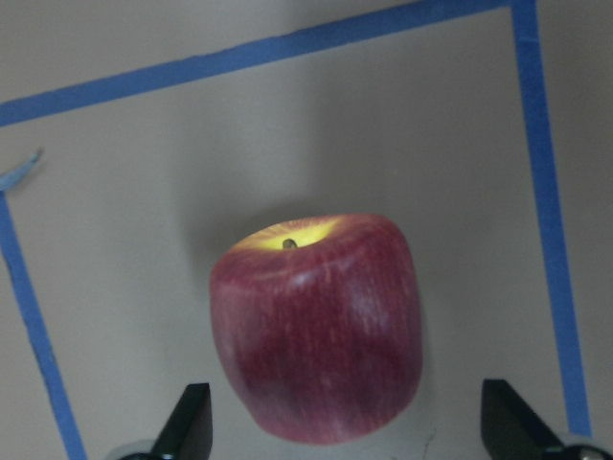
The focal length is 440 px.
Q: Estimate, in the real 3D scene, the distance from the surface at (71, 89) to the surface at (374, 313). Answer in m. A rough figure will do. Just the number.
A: 0.16
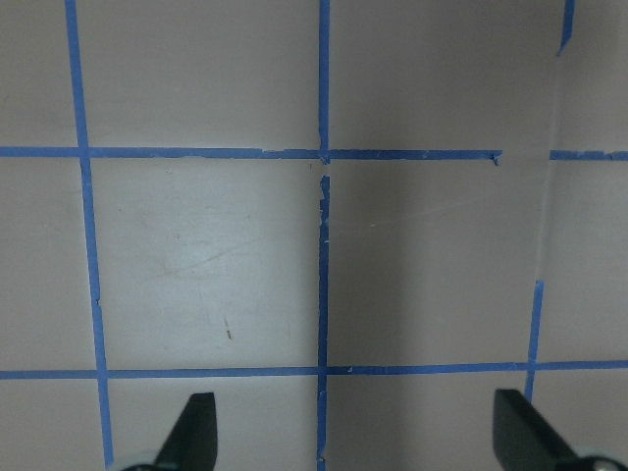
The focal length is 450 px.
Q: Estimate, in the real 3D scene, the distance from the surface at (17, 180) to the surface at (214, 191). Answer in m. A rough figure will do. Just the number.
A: 0.20
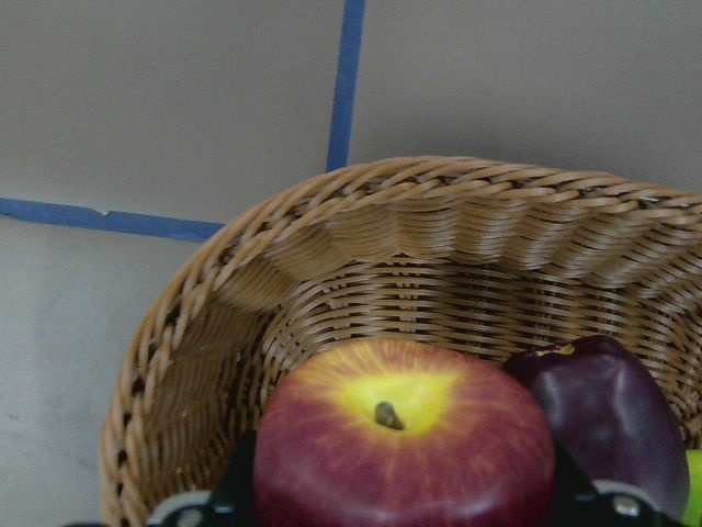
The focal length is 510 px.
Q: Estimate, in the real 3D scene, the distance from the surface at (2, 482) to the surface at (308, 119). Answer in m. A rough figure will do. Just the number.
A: 0.24
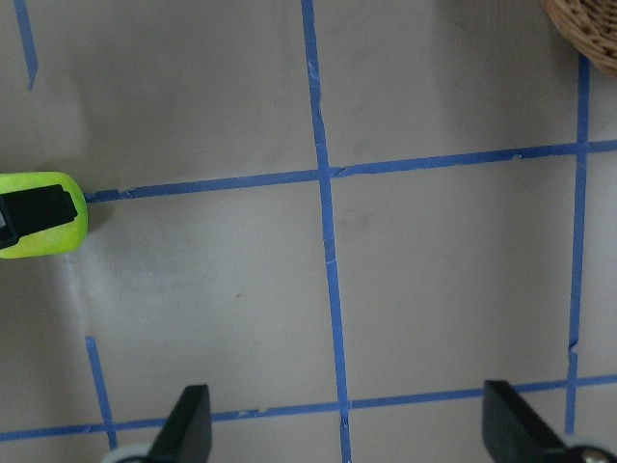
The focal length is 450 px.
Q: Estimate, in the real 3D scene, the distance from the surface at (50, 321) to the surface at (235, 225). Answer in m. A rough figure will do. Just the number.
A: 0.21
